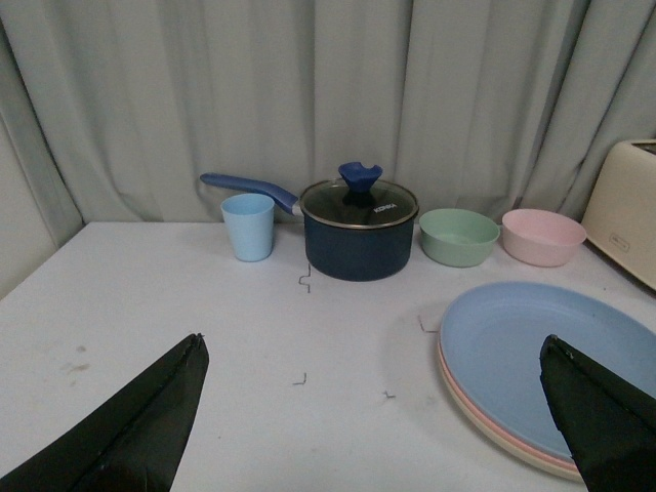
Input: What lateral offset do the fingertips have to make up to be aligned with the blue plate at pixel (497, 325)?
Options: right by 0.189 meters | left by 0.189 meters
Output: right by 0.189 meters
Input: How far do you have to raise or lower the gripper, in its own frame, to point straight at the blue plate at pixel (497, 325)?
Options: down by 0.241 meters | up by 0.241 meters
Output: down by 0.241 meters
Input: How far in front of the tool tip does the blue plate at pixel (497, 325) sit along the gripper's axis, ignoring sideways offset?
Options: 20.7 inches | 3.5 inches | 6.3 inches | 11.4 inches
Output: 11.4 inches
